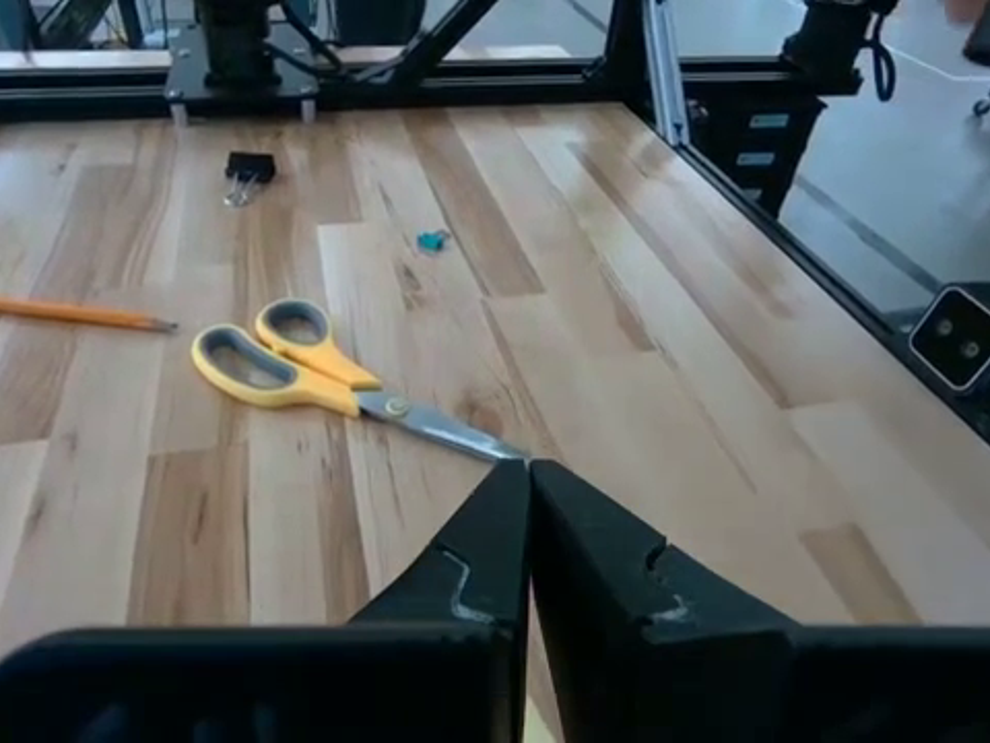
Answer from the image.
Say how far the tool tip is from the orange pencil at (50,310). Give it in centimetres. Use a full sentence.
The separation between the fingertips and the orange pencil at (50,310) measures 35.2cm.
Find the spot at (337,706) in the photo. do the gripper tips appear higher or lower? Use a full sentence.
In the photo, the gripper tips appear higher than the spot at (337,706).
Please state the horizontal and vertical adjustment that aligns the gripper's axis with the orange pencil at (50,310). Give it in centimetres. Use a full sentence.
In the gripper's frame, pointing the fingers straight at the orange pencil at (50,310) calls for a shift of 24.3cm to the left and 3.3cm down.
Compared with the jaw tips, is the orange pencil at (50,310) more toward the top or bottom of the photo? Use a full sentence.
The orange pencil at (50,310) is nearer the top of the photo than the jaw tips.
